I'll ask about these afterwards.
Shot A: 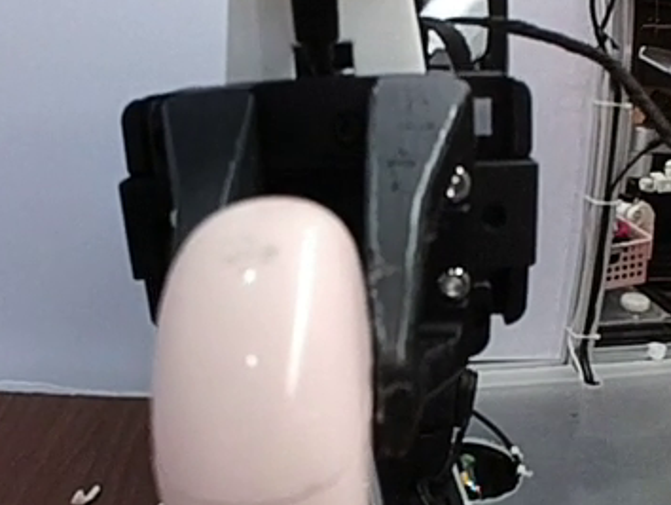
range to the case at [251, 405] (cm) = 5.0
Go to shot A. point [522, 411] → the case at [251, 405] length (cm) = 68.5
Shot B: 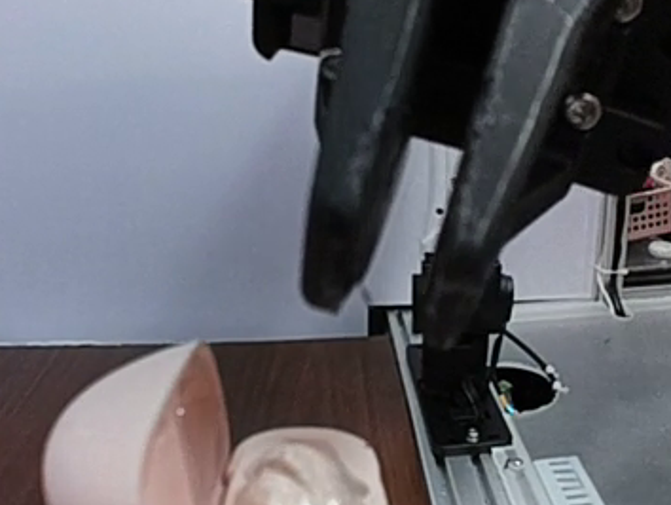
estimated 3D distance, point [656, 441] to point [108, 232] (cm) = 65.1
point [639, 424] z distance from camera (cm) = 52.0
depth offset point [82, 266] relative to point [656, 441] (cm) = 28.1
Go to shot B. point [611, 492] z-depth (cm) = 43.6
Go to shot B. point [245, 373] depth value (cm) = 66.5
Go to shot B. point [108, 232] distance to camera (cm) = 76.0
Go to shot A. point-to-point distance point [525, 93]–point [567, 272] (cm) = 64.8
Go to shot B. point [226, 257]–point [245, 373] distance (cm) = 16.7
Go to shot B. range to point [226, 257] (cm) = 77.3
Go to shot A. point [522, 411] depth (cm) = 67.9
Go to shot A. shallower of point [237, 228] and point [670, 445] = point [237, 228]
